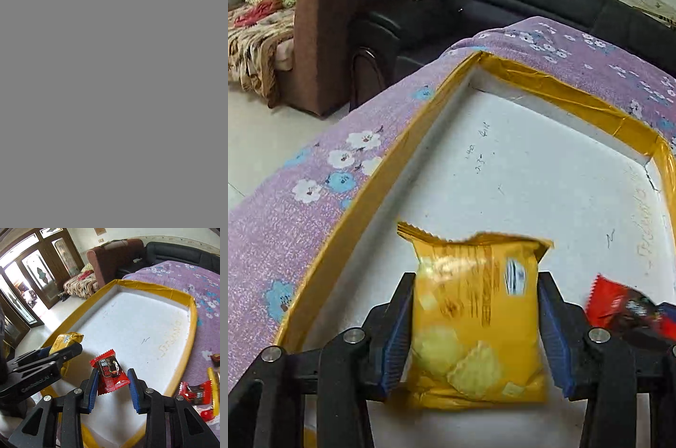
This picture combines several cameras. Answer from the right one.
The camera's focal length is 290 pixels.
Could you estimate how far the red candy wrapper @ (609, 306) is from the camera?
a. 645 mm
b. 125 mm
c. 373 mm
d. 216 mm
b
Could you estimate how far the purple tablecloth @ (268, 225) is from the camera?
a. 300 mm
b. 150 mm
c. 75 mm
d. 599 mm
b
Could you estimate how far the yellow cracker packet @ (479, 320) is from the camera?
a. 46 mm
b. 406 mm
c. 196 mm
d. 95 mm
d
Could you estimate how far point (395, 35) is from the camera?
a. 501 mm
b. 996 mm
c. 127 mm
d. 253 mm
b
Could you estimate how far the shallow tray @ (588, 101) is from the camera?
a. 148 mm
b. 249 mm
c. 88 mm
b
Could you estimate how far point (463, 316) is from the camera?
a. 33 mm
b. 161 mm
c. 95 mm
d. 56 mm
c
